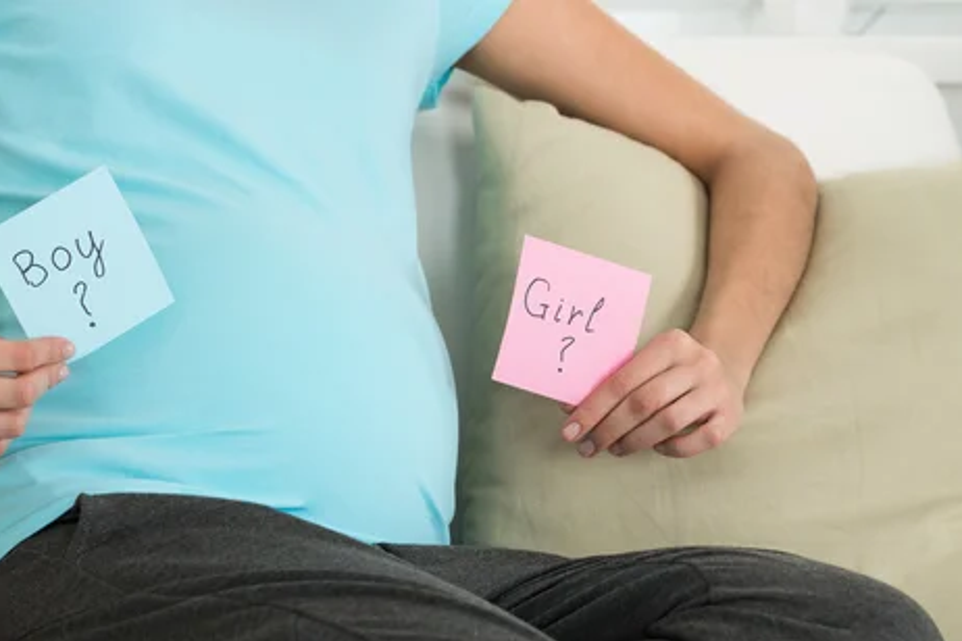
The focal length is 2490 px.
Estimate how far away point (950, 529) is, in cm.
135.5
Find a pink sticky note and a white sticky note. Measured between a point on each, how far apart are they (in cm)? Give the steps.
Pink sticky note: at (569, 321), depth: about 134.2 cm
White sticky note: at (78, 265), depth: about 122.7 cm
Difference across the image: about 25.0 cm
Depth difference = 134.2 - 122.7 = 11.5 cm
Straight-line distance = sqrt(difference across the image^2 + depth difference^2) = sqrt(25.0^2 + 11.5^2) = 27.5 cm
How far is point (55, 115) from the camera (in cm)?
132.1
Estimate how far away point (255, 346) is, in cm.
128.9
